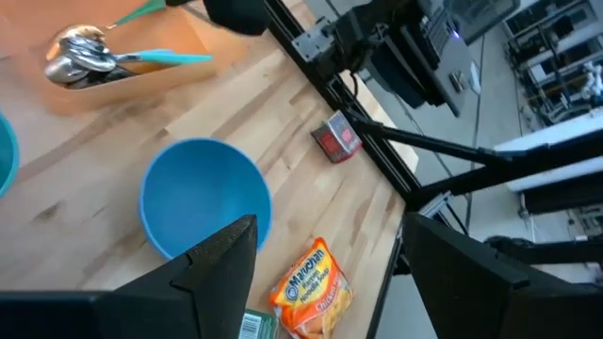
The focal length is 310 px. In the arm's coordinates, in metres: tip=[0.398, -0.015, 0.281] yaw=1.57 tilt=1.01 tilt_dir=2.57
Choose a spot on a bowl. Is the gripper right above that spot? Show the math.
Bowl: pixel (203, 188)
Going straight down, the gripper lands at: (129, 285)
Error right in the picture ≈ 0.057 m
Error up in the picture ≈ 0.118 m
Picture right, in the arm's axes = (cos(yaw), sin(yaw)) = (cos(1.57), sin(1.57)) = (0.001, 1.000)
Picture up, in the arm's axes = (-sin(yaw), cos(yaw)) = (-1.000, 0.001)
Move = error right · picture right + error up · picture up = 0.057 · (0.001, 1.000) + 0.118 · (-1.000, 0.001) = (-0.118, 0.057) m
Goal = tip + move = (0.398, -0.015) + (-0.118, 0.057) = (0.280, 0.042) m
Distance to move = √((-0.118)² + 0.057²) = 0.131 m
Lined up (within 0.02 m)? 0.131 ≥ 0.02, so no
